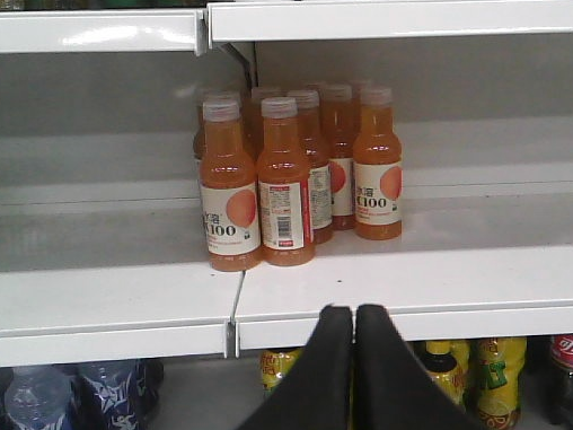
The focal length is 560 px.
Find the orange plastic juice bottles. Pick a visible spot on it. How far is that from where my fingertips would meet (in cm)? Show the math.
Where the fingertips would meet: pixel (350, 346), depth: about 12.0 cm
Orange plastic juice bottles: pixel (231, 191), depth: about 63.0 cm
Forward = object depth - fingertip depth = 63.0 - 12.0 = 51.0 cm
Right of the fingertips: about -13.3 cm
Down from the fingertips: about -4.8 cm
Total distance = sqrt(forward^2 + right^2 + down^2) = sqrt(51.0^2 + (-13.3)^2 + (-4.8)^2) = 52.9 cm
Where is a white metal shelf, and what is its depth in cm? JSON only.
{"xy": [500, 294], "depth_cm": 60.5}
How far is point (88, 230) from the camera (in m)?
0.80
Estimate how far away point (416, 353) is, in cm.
70.3
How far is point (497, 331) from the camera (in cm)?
58.3
